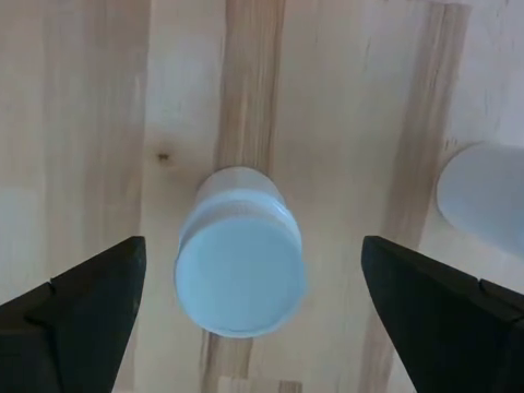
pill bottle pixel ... (239, 265)
